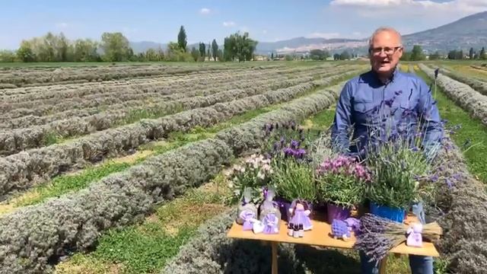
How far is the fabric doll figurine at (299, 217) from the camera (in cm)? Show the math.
Edges: (303, 200), (303, 230)
Physical span ~ 20.6 cm
Span in pixels = 230 - 200 = 30 px
Focal length ~ 480 px
Distance from the camera = focal length * physical span / span in pixels = 480 * 20.6 / 30 = 329.6 cm
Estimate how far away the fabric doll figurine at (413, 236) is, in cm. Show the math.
Edges: (414, 222), (414, 247)
Physical span ~ 15.8 cm
Span in pixels = 247 - 222 = 25 px
Distance from the camera = focal length * physical span / span in pixels = 480 * 15.8 / 25 = 303.4 cm
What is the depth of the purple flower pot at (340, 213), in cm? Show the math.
Edges: (327, 213), (350, 213)
Physical span ~ 16.0 cm
Span in pixels = 350 - 327 = 23 px
Distance from the camera = focal length * physical span / span in pixels = 480 * 16.0 / 23 = 333.9 cm
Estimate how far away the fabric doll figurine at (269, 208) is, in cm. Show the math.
Edges: (272, 189), (268, 234)
Physical span ~ 31.3 cm
Span in pixels = sqrt((272 - 268)**2 + (234 - 189)**2) = 45 px
Distance from the camera = focal length * physical span / span in pixels = 480 * 31.3 / 45 = 333.9 cm
